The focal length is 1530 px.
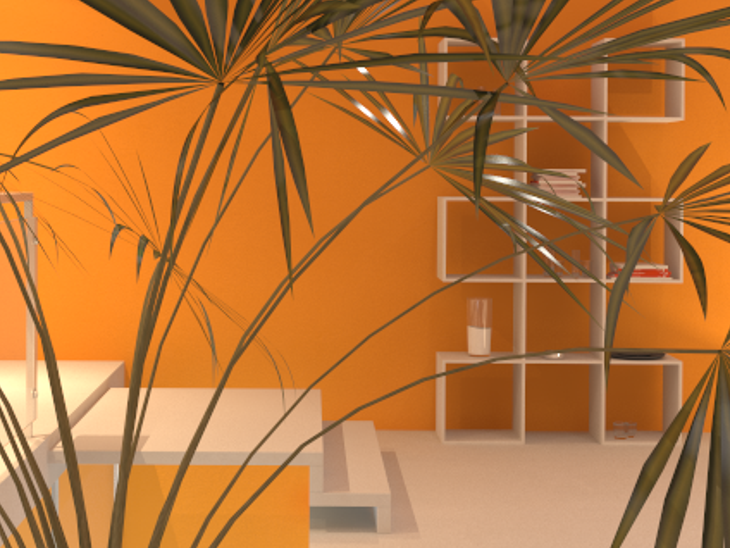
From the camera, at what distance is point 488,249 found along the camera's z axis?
795 centimetres

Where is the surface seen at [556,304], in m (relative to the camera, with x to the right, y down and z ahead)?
(0.99, 0.15, 7.98)

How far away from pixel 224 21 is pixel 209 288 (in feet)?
20.1

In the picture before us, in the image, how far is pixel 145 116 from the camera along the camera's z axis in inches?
309

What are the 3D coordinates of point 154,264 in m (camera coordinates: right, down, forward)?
(-1.10, -0.05, 7.90)

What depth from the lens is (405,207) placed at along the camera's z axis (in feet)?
26.0

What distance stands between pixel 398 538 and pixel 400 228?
8.51 ft

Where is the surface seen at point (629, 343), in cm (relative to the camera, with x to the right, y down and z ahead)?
(137, 36, 801)

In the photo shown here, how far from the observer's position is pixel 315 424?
6.28 m

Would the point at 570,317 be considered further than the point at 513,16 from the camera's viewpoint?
Yes

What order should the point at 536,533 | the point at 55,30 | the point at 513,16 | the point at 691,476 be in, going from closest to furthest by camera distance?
the point at 691,476, the point at 513,16, the point at 536,533, the point at 55,30

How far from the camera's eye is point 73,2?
7.79m

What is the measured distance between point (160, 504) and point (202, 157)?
1811mm

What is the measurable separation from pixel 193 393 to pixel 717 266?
9.27 feet

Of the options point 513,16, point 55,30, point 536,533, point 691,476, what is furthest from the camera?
point 55,30

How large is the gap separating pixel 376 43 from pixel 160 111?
117 centimetres

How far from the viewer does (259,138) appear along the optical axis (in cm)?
787

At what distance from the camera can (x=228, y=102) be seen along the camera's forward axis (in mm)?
7856

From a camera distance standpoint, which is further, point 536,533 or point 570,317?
point 570,317

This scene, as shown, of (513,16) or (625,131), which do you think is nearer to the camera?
(513,16)

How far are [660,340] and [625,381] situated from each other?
279mm

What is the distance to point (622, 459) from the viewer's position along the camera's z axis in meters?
7.26

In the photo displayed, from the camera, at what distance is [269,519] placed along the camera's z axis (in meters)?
8.00
